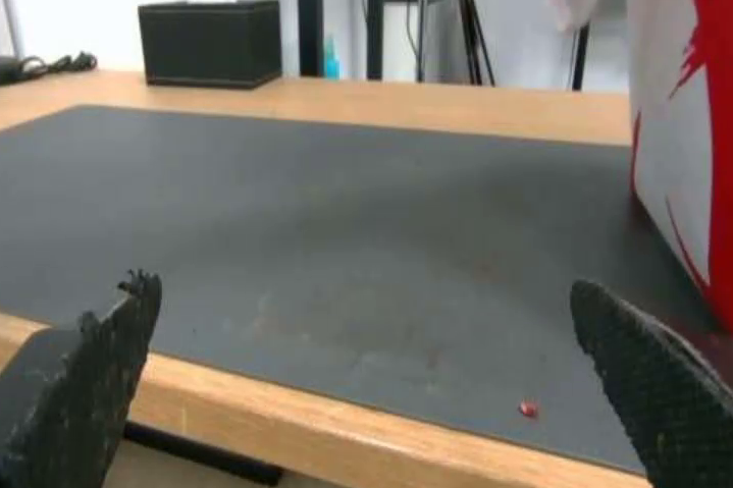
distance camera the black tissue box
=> 80 cm
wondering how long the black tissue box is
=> 23 cm
